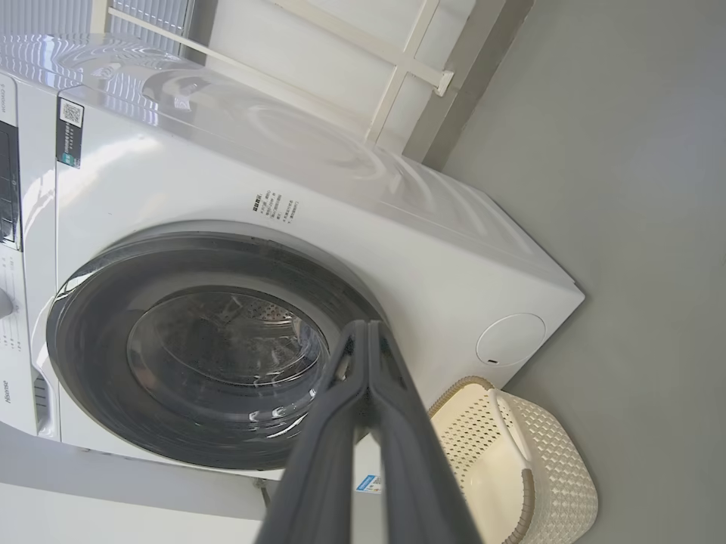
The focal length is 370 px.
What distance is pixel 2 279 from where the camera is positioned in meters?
0.424

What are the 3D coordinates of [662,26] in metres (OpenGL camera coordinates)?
(0.454, 0.372, -0.543)

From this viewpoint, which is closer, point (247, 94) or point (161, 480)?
point (247, 94)

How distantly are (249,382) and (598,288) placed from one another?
552 mm

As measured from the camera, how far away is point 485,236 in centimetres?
52.3

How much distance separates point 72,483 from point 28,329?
55.00 inches

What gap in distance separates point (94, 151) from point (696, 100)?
2.323ft

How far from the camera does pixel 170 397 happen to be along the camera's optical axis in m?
0.570

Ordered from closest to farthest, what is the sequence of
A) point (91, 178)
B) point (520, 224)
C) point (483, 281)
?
point (91, 178), point (483, 281), point (520, 224)

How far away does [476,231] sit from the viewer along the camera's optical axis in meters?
0.522

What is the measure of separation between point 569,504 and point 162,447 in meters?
0.564

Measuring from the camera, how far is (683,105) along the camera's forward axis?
480 millimetres

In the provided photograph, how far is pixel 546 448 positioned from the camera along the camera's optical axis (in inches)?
16.97

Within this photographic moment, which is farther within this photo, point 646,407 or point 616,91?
point 616,91

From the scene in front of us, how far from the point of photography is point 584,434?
475 mm

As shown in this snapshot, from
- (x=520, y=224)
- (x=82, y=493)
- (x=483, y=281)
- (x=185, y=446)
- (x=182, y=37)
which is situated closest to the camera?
(x=483, y=281)

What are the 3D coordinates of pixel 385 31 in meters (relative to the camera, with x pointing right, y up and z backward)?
(0.060, 0.647, -0.983)

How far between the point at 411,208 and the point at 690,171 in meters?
0.343

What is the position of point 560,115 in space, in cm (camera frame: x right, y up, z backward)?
(38.1, 30.1, -71.3)

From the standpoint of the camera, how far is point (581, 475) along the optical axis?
431 mm

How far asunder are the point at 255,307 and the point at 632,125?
0.610 metres

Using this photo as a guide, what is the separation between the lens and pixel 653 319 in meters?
0.443
